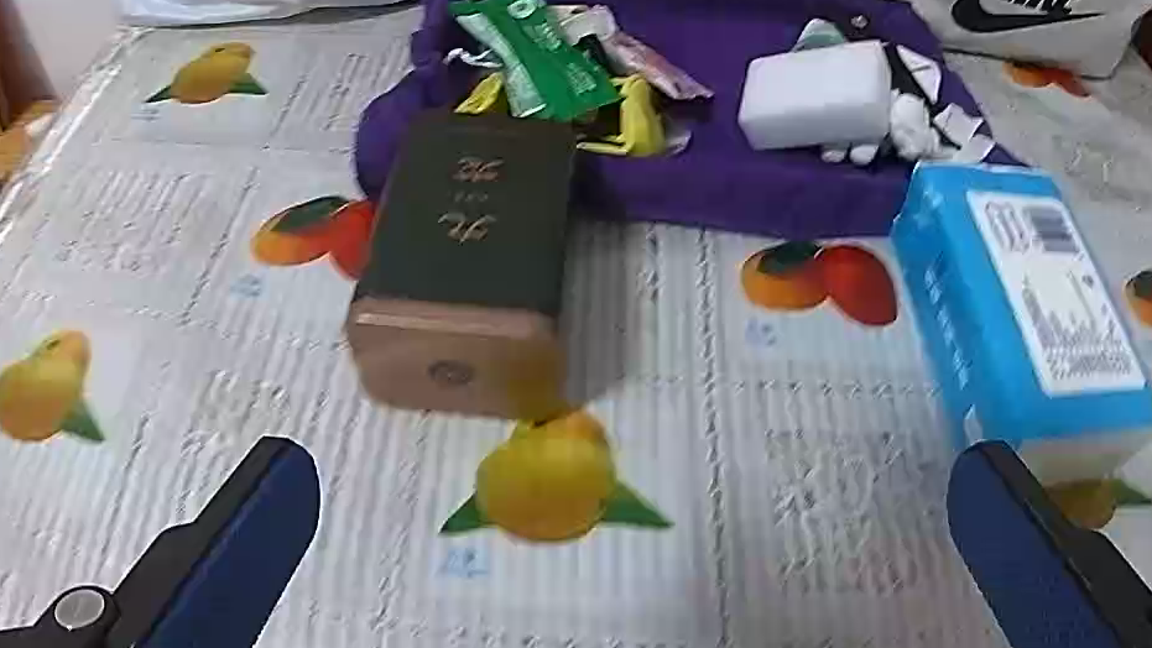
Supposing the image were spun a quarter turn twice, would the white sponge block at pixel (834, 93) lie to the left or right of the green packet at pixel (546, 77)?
left
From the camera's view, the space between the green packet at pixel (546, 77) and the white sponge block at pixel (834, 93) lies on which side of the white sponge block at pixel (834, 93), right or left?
left
